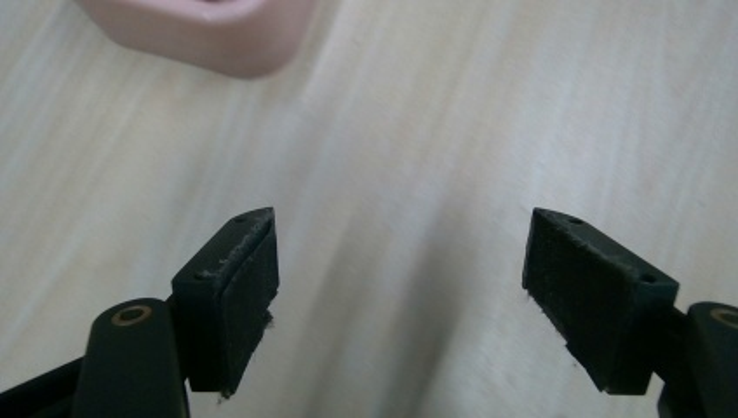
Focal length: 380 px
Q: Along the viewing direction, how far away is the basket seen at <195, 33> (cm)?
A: 12.6 cm
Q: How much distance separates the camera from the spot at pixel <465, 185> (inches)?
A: 5.6 in
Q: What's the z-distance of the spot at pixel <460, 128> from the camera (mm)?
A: 145 mm
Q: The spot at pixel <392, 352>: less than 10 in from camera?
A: Yes
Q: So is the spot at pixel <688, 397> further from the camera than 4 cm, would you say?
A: Yes
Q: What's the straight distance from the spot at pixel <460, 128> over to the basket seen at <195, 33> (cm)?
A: 9.9 cm
